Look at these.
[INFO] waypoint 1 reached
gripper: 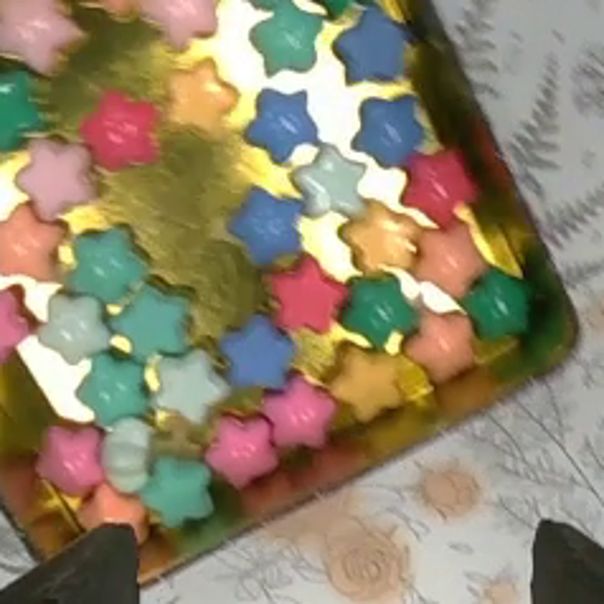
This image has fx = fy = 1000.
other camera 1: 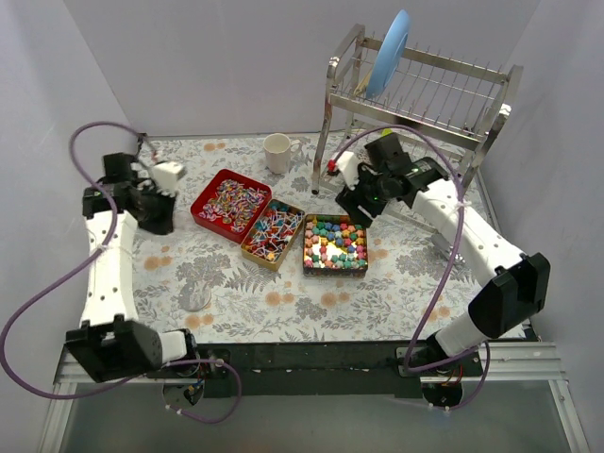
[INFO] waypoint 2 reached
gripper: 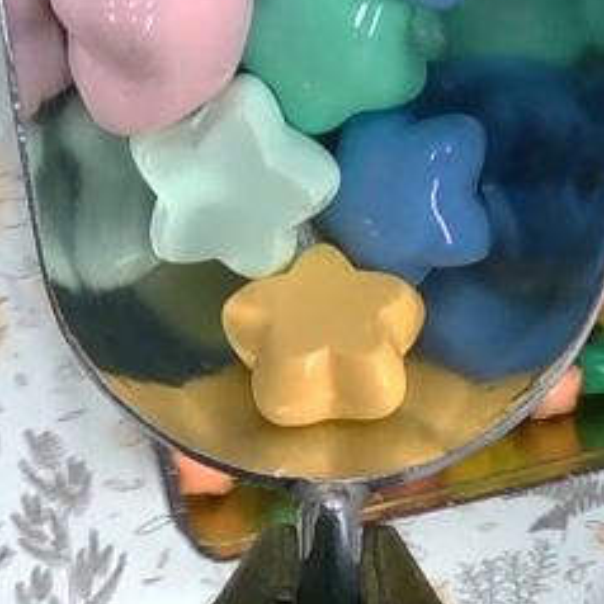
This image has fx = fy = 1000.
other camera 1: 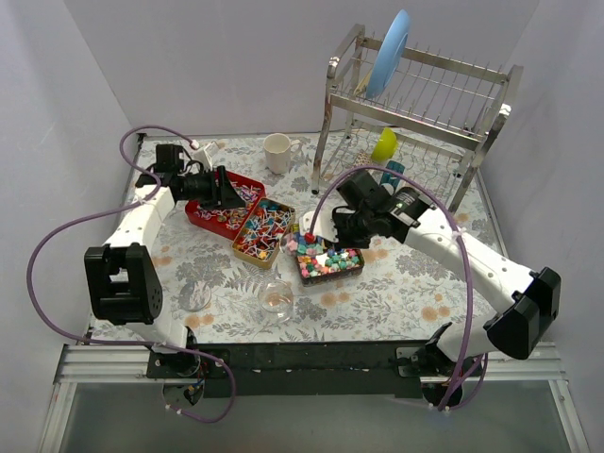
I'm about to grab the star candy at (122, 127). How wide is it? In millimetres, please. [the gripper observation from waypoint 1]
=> 22 millimetres
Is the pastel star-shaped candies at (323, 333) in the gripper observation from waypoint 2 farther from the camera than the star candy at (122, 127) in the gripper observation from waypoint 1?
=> no
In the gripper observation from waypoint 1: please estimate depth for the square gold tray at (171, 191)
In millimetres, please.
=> 304 millimetres
